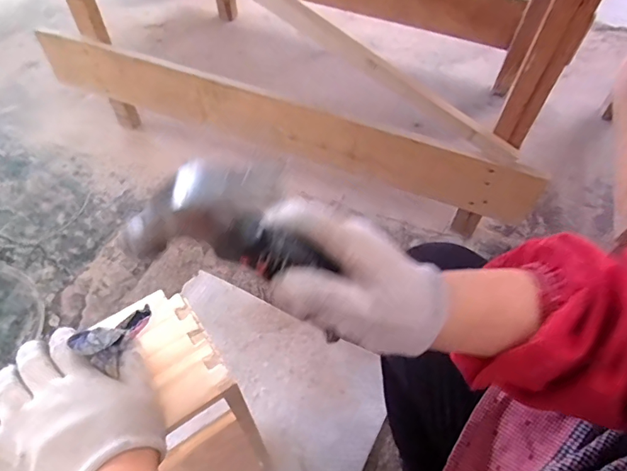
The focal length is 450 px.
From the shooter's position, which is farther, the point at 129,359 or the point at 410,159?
the point at 410,159

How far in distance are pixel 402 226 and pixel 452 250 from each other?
0.468 m

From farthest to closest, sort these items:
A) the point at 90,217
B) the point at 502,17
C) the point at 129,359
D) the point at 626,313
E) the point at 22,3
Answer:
1. the point at 22,3
2. the point at 502,17
3. the point at 90,217
4. the point at 129,359
5. the point at 626,313

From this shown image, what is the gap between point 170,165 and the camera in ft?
3.533

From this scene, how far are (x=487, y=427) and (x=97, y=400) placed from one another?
32.2 centimetres

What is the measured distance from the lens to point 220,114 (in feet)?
3.109

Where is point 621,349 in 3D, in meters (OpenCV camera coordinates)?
(0.184, 0.068, 0.270)

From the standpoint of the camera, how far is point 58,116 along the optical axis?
1164mm

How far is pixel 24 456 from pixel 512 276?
0.352 meters

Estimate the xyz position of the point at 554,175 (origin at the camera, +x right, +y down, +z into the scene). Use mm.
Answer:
(602, -150, 1129)

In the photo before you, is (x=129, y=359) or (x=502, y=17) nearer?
(x=129, y=359)

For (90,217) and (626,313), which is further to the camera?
(90,217)

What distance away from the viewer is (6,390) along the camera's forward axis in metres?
0.330

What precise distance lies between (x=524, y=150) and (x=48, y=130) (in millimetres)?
1215

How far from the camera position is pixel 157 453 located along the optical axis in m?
0.322

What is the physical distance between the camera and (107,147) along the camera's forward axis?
1.094 metres

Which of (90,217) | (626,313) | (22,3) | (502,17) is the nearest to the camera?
(626,313)

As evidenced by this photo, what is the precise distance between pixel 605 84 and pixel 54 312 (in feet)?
4.992

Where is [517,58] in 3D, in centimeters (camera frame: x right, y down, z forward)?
(49.2, -42.7, 109.4)

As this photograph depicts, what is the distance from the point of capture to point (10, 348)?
834 millimetres

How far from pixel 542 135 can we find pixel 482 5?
36.8 centimetres

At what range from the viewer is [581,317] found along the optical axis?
0.877ft

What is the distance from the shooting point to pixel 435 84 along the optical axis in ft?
4.140
